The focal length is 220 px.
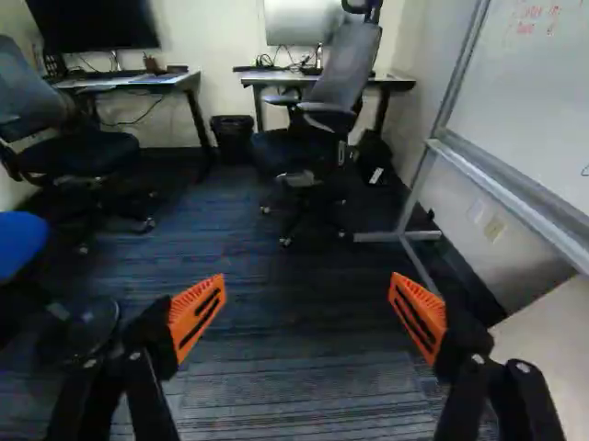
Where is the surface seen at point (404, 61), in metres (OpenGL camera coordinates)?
(0.804, 1.325, -1.713)

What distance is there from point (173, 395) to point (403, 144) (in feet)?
6.88

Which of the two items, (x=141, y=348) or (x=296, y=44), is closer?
(x=141, y=348)

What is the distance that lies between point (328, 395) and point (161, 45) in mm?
2592

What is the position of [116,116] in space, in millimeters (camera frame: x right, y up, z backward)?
(-1778, 1078, -2066)

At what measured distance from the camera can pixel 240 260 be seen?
1285 mm

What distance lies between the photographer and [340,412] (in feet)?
2.52

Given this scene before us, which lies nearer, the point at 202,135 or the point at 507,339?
the point at 507,339

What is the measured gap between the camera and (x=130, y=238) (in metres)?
1.40

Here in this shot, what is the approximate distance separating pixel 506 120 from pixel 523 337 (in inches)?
27.85

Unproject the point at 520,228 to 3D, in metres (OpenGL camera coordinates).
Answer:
(0.883, 0.002, -0.872)

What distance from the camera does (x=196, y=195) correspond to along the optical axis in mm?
1782

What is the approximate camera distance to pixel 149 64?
1.75 m

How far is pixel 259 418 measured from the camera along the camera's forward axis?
2.478ft

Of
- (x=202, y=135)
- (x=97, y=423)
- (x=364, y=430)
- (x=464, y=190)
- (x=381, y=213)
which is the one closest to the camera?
(x=97, y=423)

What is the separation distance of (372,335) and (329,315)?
20.6 cm

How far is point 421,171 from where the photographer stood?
3.410 feet

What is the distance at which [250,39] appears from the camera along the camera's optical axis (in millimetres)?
1732

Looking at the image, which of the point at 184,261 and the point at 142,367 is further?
the point at 184,261

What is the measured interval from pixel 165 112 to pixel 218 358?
223.8cm

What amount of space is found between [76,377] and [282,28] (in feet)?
7.22

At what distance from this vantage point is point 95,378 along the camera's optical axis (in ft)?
0.30

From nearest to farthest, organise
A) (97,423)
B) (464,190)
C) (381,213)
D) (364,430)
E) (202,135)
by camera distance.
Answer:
(97,423), (364,430), (464,190), (381,213), (202,135)
